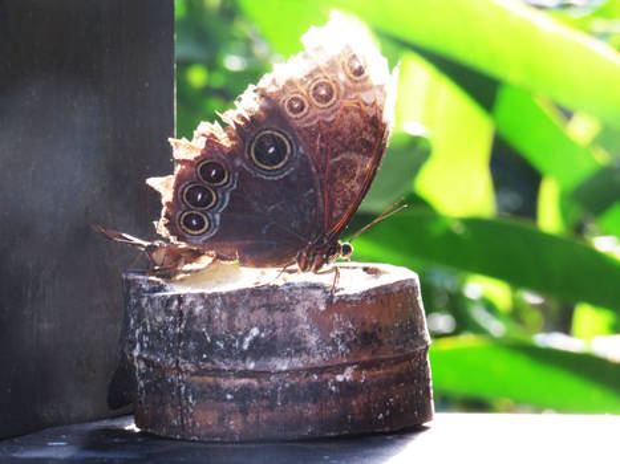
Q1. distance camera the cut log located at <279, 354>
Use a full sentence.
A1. The cut log located at <279, 354> is at a depth of 18.6 inches.

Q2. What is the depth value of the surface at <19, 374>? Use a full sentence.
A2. The image puts the surface at <19, 374> at a depth of 19.5 inches.

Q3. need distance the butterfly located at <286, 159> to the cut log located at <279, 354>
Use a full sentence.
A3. The Euclidean distance from the butterfly located at <286, 159> to the cut log located at <279, 354> measures 3.0 inches.

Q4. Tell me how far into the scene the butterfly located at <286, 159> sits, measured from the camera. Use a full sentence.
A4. Looking through the camera, the butterfly located at <286, 159> is about 20.3 inches away.

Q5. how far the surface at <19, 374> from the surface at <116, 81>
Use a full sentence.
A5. A straight line from the surface at <19, 374> to the surface at <116, 81> would be 4.4 inches long.

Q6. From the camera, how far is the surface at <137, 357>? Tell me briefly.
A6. The depth of the surface at <137, 357> is 19.4 inches.

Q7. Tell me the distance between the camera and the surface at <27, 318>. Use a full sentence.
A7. Looking through the camera, the surface at <27, 318> is about 19.5 inches away.

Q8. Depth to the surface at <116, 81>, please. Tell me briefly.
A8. The surface at <116, 81> sits 20.9 inches from the camera.

